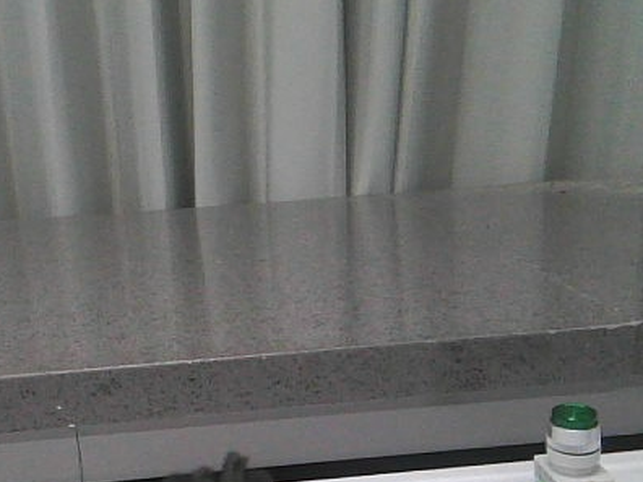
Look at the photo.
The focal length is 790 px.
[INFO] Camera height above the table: 27.3 cm.
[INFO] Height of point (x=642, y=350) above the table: 7.7 cm.
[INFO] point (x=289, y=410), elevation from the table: 5.3 cm.
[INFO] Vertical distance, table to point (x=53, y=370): 9.5 cm.
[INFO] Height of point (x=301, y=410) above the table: 5.2 cm.
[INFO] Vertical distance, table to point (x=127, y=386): 8.2 cm.
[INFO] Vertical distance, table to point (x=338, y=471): 0.0 cm.
